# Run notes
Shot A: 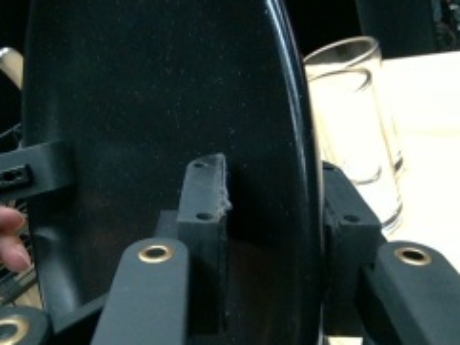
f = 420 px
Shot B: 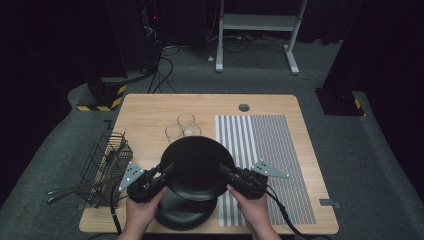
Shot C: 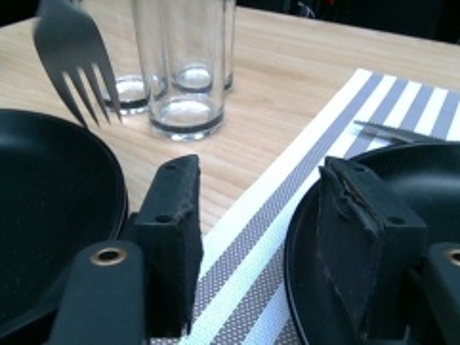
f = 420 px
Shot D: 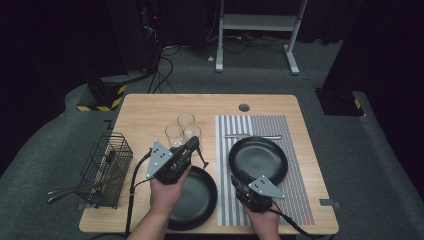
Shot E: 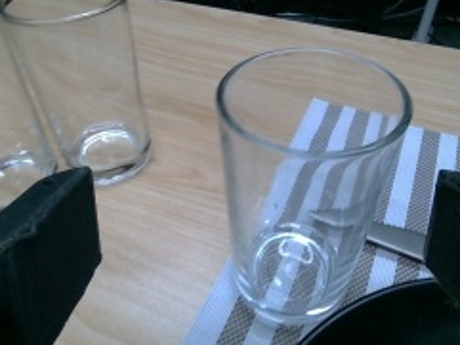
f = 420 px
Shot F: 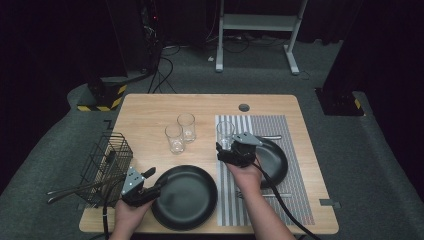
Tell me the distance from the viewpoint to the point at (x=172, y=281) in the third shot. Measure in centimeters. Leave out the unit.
7.7
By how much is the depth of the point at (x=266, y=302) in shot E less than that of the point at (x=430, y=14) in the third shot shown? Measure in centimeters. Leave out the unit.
128.4
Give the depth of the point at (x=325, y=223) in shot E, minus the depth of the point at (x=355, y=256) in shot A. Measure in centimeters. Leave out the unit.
6.3
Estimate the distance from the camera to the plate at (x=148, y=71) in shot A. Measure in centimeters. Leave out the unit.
14.4
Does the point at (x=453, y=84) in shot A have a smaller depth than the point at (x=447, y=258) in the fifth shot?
nope
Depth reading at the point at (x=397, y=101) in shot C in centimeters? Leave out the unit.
35.1
